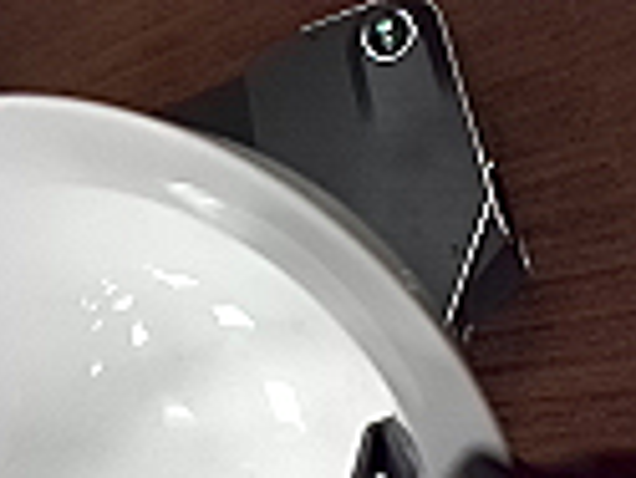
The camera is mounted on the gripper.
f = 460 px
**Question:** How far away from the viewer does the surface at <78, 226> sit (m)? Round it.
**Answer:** 0.16 meters from the camera.

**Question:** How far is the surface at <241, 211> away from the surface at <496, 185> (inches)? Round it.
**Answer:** 14 inches

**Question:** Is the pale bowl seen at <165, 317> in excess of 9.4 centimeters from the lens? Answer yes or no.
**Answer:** yes

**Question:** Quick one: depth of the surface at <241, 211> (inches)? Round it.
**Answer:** 5 inches or so.

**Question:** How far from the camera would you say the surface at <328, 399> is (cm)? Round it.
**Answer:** Around 16 centimeters.

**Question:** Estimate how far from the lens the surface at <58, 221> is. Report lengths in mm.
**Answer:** Roughly 161 millimeters.

